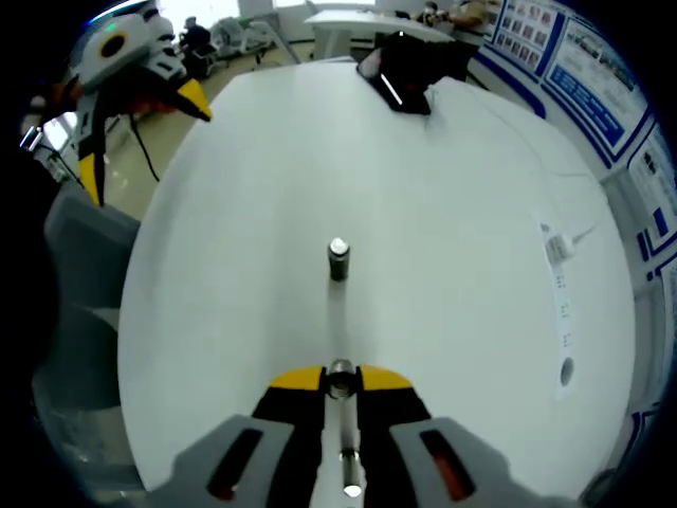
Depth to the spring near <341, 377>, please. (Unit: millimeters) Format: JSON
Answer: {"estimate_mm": 109}
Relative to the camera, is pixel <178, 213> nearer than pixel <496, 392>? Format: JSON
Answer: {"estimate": false}
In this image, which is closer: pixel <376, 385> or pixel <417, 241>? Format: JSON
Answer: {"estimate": "pixel <376, 385>"}
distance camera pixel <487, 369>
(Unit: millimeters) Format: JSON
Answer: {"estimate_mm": 166}
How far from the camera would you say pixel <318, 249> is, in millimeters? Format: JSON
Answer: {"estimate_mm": 208}
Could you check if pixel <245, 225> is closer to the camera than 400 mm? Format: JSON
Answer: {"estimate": true}
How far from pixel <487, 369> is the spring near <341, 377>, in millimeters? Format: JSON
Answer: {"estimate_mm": 160}
